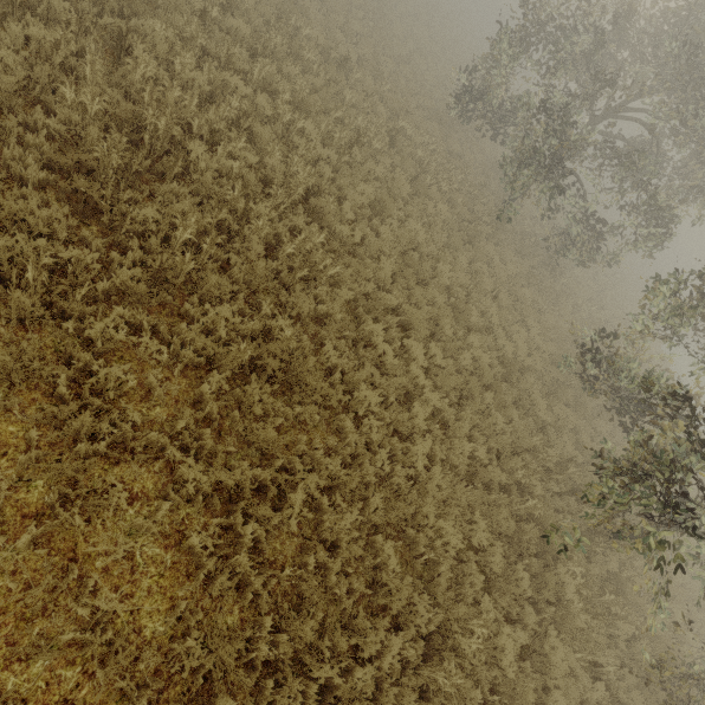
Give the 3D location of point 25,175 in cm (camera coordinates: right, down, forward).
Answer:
(-430, -233, 505)

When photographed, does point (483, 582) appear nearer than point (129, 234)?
No

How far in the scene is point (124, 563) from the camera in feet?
13.4

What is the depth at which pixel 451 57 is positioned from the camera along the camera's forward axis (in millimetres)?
25513

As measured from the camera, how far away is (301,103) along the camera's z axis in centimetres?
996

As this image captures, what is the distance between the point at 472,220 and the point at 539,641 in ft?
41.7

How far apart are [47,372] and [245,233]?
146 inches

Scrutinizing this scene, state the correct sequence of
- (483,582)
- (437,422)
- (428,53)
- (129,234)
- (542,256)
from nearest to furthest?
(129,234)
(483,582)
(437,422)
(542,256)
(428,53)

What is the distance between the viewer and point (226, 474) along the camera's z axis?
4813mm

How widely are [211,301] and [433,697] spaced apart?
6571 millimetres

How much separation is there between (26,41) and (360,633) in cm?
976

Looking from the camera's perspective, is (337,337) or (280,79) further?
(280,79)

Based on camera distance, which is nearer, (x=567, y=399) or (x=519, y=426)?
(x=519, y=426)

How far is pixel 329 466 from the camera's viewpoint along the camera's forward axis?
5.68 metres

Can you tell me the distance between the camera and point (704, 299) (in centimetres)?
810

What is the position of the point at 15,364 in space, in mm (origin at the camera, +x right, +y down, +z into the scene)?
(-3376, 124, 3860)

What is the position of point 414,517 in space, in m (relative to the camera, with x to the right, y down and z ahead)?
(1.08, 2.85, 6.54)

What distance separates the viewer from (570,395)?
40.4ft

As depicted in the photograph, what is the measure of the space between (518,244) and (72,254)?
1633cm

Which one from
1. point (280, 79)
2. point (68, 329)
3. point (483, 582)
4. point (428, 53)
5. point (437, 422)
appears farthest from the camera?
point (428, 53)

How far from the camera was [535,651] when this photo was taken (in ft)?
23.5

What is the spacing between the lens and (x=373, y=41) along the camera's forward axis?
1626 centimetres

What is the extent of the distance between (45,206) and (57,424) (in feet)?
10.2
